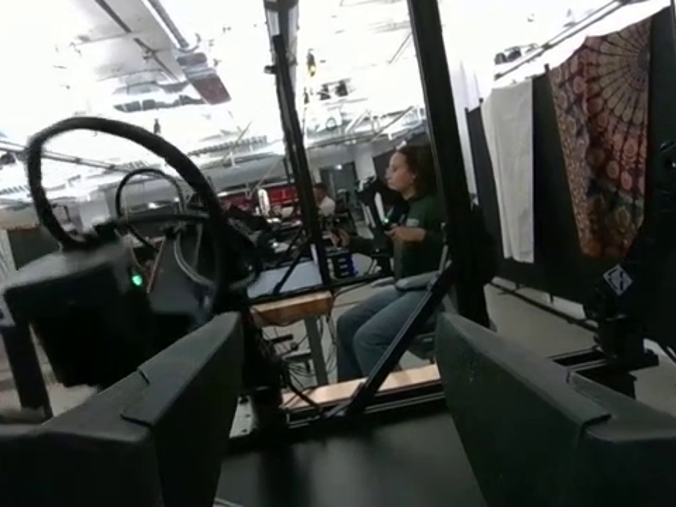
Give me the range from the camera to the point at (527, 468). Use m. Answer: 0.07 meters
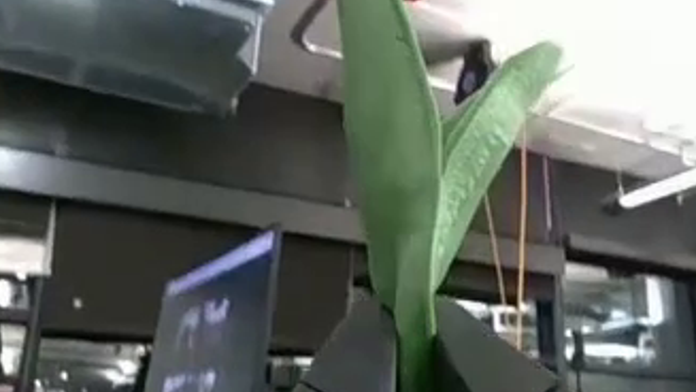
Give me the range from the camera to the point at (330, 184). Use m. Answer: 3.85 meters
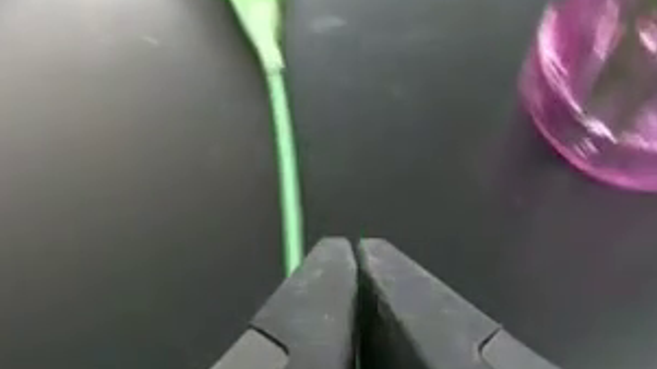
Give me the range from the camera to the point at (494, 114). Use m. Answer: 0.23 meters
